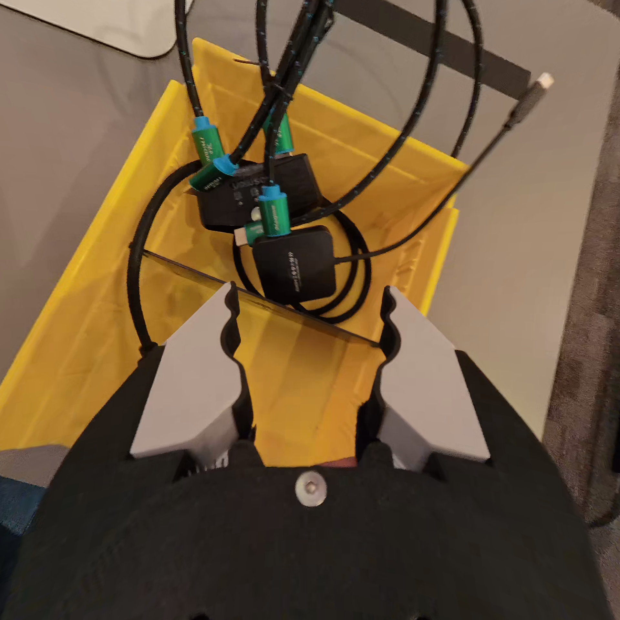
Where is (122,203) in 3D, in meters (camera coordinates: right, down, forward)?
(-0.117, -0.066, 0.162)

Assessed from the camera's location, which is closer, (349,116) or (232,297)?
(232,297)

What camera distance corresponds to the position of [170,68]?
27.6 cm

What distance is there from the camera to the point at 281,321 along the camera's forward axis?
0.849 feet

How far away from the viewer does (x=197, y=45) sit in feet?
0.564

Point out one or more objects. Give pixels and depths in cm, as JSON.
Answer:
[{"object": "small black square switch", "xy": [295, 265], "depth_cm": 20.2}, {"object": "green HDMI plug", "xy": [273, 214], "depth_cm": 17.8}, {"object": "small plug", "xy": [526, 100], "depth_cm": 16.9}, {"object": "yellow bin", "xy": [110, 268], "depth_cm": 17.3}]

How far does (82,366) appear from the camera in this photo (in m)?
0.179

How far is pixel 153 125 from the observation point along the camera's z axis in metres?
0.165

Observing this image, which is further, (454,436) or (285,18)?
(285,18)

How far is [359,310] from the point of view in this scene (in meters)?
0.270

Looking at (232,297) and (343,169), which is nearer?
(232,297)

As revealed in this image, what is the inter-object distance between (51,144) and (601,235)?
1804 mm

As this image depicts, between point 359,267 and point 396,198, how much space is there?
0.244 ft

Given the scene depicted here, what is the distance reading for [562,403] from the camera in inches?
41.58

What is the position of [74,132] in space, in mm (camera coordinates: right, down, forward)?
(-233, -176, 257)

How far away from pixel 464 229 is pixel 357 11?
0.291 metres

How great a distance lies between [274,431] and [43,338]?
18.2cm

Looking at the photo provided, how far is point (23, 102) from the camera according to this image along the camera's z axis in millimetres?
254
